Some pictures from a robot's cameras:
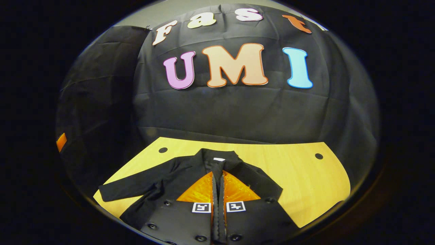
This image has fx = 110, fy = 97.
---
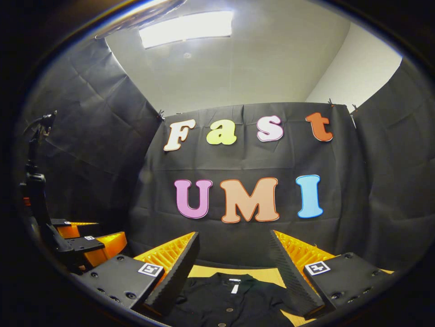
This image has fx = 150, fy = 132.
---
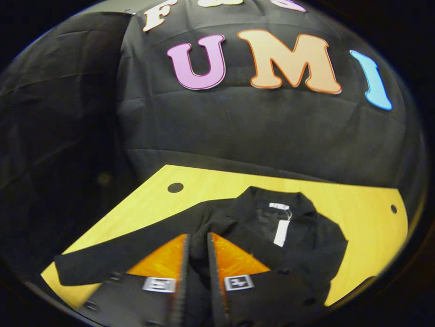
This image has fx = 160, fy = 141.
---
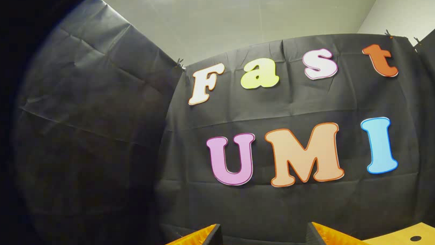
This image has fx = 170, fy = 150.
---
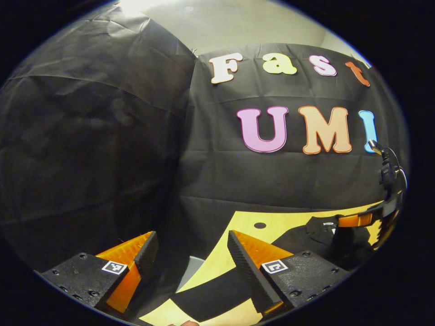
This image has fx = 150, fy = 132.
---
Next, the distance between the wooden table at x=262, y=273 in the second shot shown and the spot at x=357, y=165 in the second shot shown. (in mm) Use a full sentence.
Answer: A string stretched from the wooden table at x=262, y=273 in the second shot shown to the spot at x=357, y=165 in the second shot shown would measure 999 mm.
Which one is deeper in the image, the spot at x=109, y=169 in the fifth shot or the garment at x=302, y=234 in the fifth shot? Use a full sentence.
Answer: Of the pair the garment at x=302, y=234 in the fifth shot and the spot at x=109, y=169 in the fifth shot, the one farther out is the garment at x=302, y=234 in the fifth shot.
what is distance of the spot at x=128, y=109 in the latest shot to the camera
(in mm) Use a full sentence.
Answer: The spot at x=128, y=109 in the latest shot appears at a camera distance of 376 mm.
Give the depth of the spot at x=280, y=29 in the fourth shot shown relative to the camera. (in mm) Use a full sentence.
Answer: The distance from the camera to the spot at x=280, y=29 in the fourth shot shown is 2024 mm.
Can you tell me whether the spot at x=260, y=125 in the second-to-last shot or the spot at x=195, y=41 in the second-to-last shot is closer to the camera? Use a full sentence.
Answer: Between the spot at x=260, y=125 in the second-to-last shot and the spot at x=195, y=41 in the second-to-last shot, the one more in the foreground is the spot at x=260, y=125 in the second-to-last shot.
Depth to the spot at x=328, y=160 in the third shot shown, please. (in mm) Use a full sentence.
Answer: The camera sees the spot at x=328, y=160 in the third shot shown at a depth of 529 mm.
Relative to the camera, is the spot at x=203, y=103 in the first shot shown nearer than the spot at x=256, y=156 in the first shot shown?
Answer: Nope
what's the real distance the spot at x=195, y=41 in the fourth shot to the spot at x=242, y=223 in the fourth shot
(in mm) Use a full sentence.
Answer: The distance of the spot at x=195, y=41 in the fourth shot from the spot at x=242, y=223 in the fourth shot is about 2812 mm.
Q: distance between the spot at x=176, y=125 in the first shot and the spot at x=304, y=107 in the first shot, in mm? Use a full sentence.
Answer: Taking depth into account, the spot at x=176, y=125 in the first shot and the spot at x=304, y=107 in the first shot are 928 mm apart.
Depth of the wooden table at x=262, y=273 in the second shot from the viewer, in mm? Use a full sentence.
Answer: The wooden table at x=262, y=273 in the second shot has a depth from the camera of 573 mm.
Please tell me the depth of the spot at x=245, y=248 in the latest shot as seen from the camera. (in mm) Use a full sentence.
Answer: The camera sees the spot at x=245, y=248 in the latest shot at a depth of 104 mm.
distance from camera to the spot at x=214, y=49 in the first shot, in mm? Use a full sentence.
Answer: The camera sees the spot at x=214, y=49 in the first shot at a depth of 508 mm.
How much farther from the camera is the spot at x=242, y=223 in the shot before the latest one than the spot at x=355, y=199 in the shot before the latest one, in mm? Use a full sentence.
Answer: The depth of the spot at x=242, y=223 in the shot before the latest one exceeds that of the spot at x=355, y=199 in the shot before the latest one by 242 mm.
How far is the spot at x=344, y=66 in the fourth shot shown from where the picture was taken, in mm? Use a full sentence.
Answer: The camera's distance to the spot at x=344, y=66 in the fourth shot shown comes out to 661 mm.
